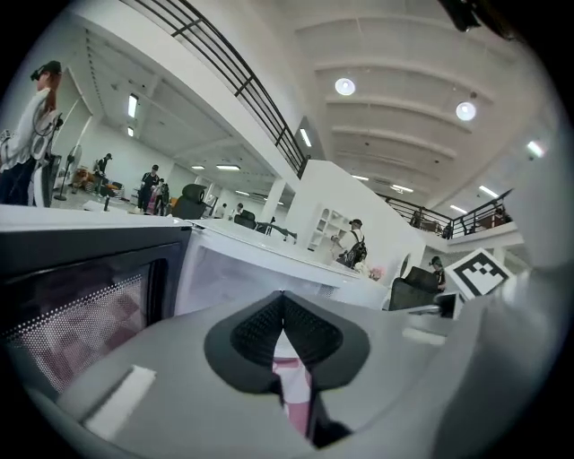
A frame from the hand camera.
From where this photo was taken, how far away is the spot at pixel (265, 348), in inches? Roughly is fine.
around 3 in
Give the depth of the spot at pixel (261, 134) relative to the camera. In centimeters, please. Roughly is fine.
around 216 cm
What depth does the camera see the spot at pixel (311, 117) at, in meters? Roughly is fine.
around 2.93 m
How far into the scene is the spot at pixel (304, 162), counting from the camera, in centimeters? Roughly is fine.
around 353 cm
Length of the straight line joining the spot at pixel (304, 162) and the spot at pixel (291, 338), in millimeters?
around 3961 mm
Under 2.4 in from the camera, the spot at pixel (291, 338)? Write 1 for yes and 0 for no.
0
